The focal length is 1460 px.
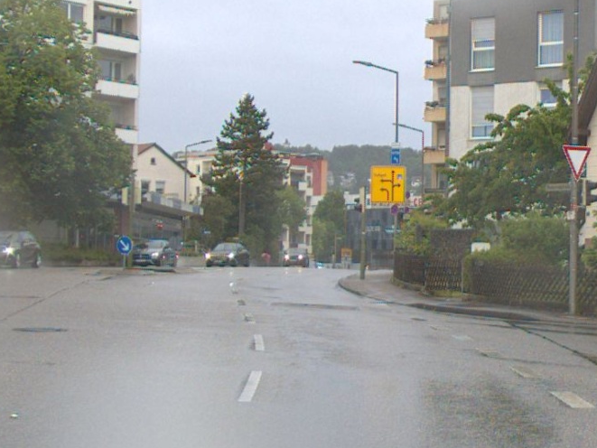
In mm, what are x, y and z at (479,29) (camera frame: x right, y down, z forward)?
(8010, -8264, 64548)

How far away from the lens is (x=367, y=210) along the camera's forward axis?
6285 centimetres

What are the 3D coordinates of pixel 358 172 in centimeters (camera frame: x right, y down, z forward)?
(256, -213, 6258)

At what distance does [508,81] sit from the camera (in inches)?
2498

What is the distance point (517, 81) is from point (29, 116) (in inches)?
969

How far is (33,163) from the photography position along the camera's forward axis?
73.9m

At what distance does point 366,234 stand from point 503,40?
52.1 feet

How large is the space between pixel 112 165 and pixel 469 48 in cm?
2172

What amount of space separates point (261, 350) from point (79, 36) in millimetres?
59452

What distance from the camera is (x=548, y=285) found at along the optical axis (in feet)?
106

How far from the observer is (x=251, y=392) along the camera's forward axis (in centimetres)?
1441

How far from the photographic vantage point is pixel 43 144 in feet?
245

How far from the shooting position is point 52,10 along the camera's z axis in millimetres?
76270

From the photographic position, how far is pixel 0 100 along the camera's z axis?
2817 inches

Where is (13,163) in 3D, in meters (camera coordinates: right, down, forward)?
(-13.64, -2.78, 73.29)

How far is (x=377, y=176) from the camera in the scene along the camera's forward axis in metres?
62.6
